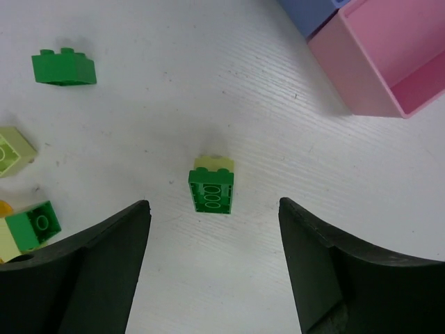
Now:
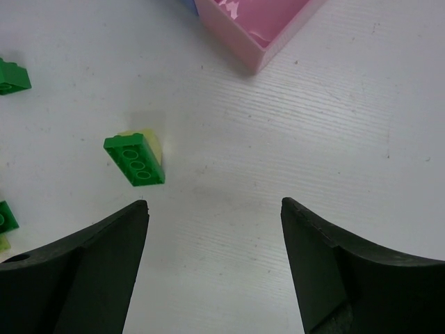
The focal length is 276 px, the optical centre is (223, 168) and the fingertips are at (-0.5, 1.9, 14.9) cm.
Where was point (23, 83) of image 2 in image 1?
[89, 78]
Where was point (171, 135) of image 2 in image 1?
[247, 164]
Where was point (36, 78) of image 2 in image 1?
[103, 74]
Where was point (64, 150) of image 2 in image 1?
[123, 159]
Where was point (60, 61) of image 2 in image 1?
[133, 59]
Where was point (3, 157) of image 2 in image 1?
[52, 155]
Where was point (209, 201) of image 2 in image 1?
[272, 237]
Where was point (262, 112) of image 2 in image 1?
[350, 157]
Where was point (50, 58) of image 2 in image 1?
[123, 53]
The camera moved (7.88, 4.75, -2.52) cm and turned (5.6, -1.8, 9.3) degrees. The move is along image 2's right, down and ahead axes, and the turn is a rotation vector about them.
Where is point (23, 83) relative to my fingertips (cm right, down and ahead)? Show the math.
Same point in image 1: (89, 78)
Lens distortion: small
Corrected for the turn = (89, 78) rotated by (-5.6, 1.8, -9.3) degrees = (92, 129)
Disparity in x = 92 − 23 = 69 px
Pixels from centre = 92 − 223 = -131 px
Depth = (focal length × move right − pixels from centre × move ahead) / disparity = (276 × 7.88 − (-131) × (-2.52)) / 69 = (2174.88 − 330.12) / 69 = 1844.76 / 69 = 26.7 cm
Right of the camera ≈ -19.7 cm
Down from the camera ≈ -8.4 cm
Offset = (right, down, depth) − fingertips = (-19.7, -8.4, 26.7) − (-0.5, 1.9, 14.9) = (-19.2, -10.3, 11.8) cm
Between the fingers? no
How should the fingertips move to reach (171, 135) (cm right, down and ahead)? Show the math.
Same point in image 1: (247, 164)
Lens distortion: small
Corrected for the turn = (247, 164) rotated by (-5.6, 1.8, -9.3) degrees = (257, 186)
Disparity in x = 257 − 171 = 86 px
Pixels from centre = 257 − 223 = 34 px
Depth = (focal length × move right − pixels from centre × move ahead) / disparity = (276 × 7.88 − 34 × (-2.52)) / 86 = (2174.88 − (-85.68)) / 86 = 2260.56 / 86 = 26.3 cm
Right of the camera = (x − centre x) × depth / focal length = (171 − 223) × 26.3 / 276 = -5.0 cm
Down from the camera = (y − centre y) × depth / focal length = (135 − 168) × 26.3 / 276 = -3.1 cm
Offset = (right, down, depth) − fingertips = (-5.0, -3.1, 26.3) − (-0.5, 1.9, 14.9) = (-4.5, -5.0, 11.4) cm
Between the fingers? no
